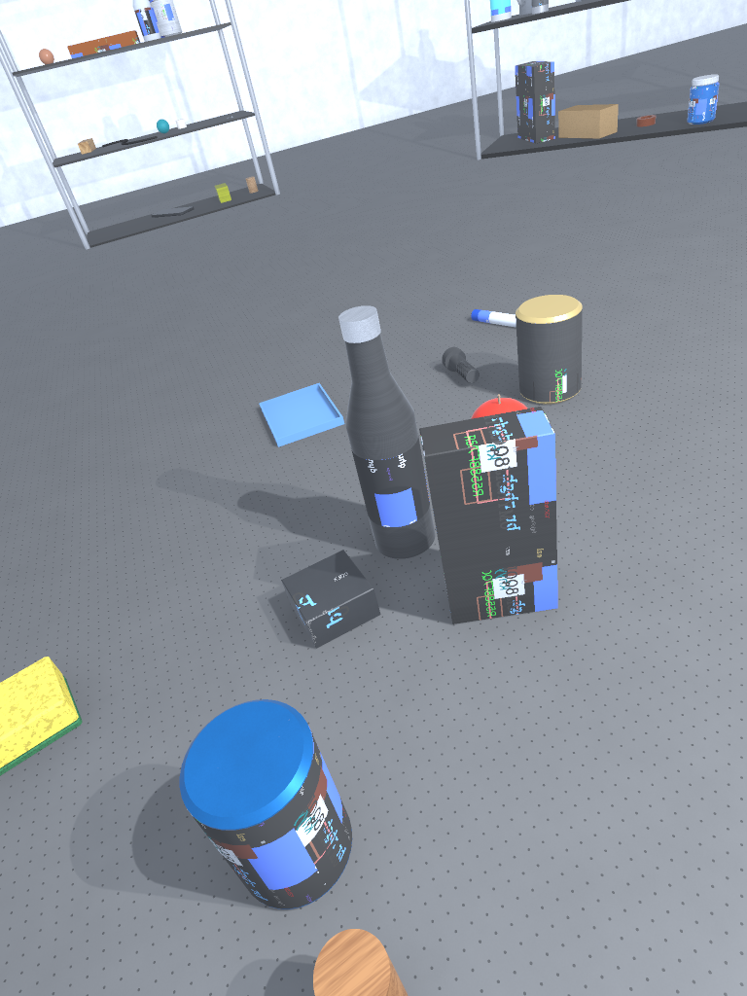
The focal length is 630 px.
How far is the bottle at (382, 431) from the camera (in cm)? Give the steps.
Real span ≈ 5.8 cm
Endpoints: (348, 438), (416, 426)
Span in the image = √((416 - 348)² + (438 - 426)²) = 69 px
Distance = focal length × real span / span in the image = 630 × 5.8 / 69 = 53.0 cm
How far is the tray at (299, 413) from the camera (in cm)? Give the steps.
Real span ≈ 9.3 cm
Endpoints: (268, 425), (333, 402)
Span in the image = √((333 - 268)² + (425 - 402)²) = 69 px
Distance = focal length × real span / span in the image = 630 × 9.3 / 69 = 84.9 cm
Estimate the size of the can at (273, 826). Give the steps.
Real span ≈ 12.5 cm
Endpoints: (223, 711), (308, 904)
Span in the image = √((308 - 223)² + (904 - 711)²) = 211 px
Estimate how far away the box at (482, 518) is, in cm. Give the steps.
Real span ≈ 8.6 cm
Endpoints: (436, 526), (555, 506)
Span in the image = √((555 - 436)² + (526 - 506)²) = 121 px
Distance = focal length × real span / span in the image = 630 × 8.6 / 121 = 44.8 cm
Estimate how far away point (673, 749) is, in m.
0.406
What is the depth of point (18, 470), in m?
0.886
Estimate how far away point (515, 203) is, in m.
1.479
